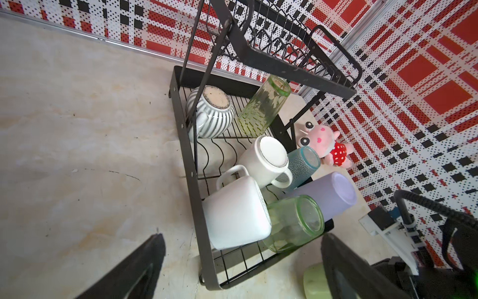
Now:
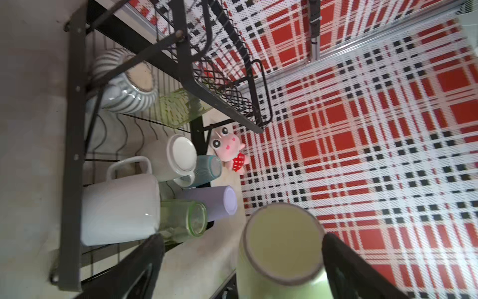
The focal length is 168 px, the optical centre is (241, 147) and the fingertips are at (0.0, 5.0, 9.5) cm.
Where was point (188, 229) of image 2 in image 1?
[303, 227]
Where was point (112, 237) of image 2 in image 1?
[233, 240]
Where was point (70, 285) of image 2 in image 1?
[212, 285]
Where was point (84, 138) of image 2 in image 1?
[192, 158]
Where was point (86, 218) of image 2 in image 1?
[210, 225]
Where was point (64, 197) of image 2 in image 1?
[192, 211]
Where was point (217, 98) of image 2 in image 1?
[280, 61]
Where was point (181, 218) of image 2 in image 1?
[291, 217]
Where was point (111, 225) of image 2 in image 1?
[229, 228]
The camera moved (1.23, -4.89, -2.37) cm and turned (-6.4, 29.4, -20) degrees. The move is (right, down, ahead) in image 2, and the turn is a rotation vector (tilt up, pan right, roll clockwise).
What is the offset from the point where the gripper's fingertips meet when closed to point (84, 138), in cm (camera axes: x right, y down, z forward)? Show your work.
Match in image 1: (192, 158)
Lens distortion: small
With the camera's turn undone = (192, 158) rotated by (6.4, -29.4, 20) degrees = (73, 97)
Shift in y = 97 - 138 = -41 px
Pixels from centre = 97 - 147 = -50 px
Depth = (focal length * move down - pixels from centre * move ahead) / shift = (168 * (-4.89) - (-50) * (-2.37)) / (-41) = (-821.52 - 118.5) / (-41) = -940.02 / (-41) = 22.9 cm
Right of the camera = (x - centre x) * depth / focal length = (84 - 241) * 22.9 / 168 = -21.4 cm
Down from the camera = (y - centre y) * depth / focal length = (138 - 147) * 22.9 / 168 = -1.2 cm
From the fingertips = (right, down, depth) - fingertips = (-21.4, -1.2, 22.9) - (0.0, 5.0, 9.5) = (-21.4, -6.2, 13.4) cm
Between the fingers? no
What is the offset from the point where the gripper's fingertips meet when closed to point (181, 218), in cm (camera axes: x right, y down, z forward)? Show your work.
Match in image 1: (291, 217)
Lens distortion: small
With the camera's turn undone = (291, 217) rotated by (6.4, -29.4, 20) degrees = (181, 194)
Shift in y = 194 - 218 = -24 px
Pixels from centre = 194 - 147 = 47 px
Depth = (focal length * move down - pixels from centre * move ahead) / shift = (168 * (-4.89) - 47 * (-2.37)) / (-24) = (-821.52 - (-111.39)) / (-24) = -710.13 / (-24) = 29.6 cm
Right of the camera ≈ -10.7 cm
Down from the camera ≈ 11.7 cm
From the fingertips = (right, down, depth) - fingertips = (-10.7, 11.7, 29.6) - (0.0, 5.0, 9.5) = (-10.7, 6.7, 20.1) cm
Between the fingers? no
